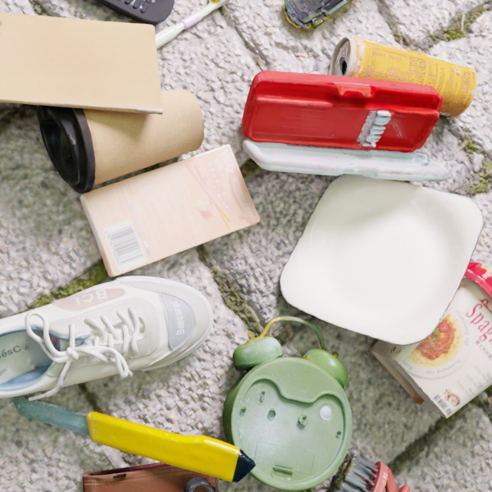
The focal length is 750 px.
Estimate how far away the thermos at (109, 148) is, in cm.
70.3
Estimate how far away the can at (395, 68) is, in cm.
79.6
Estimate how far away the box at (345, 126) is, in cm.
74.2
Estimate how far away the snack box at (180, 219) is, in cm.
72.7
